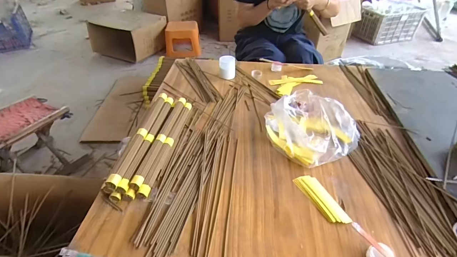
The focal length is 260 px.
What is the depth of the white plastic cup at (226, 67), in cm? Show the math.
Opposite edges: (227, 55), (227, 80)
Actual size: about 8.7 cm
Size in pixels = 80 - 55 = 25 px
Distance = focal length * actual size / size in pixels = 260 * 8.7 / 25 = 90.5 cm
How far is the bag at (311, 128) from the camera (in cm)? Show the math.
Opposite edges: (266, 132), (359, 132)
Actual size: about 23.7 cm
Size in pixels = 359 - 266 = 93 px
Distance = focal length * actual size / size in pixels = 260 * 23.7 / 93 = 66.3 cm
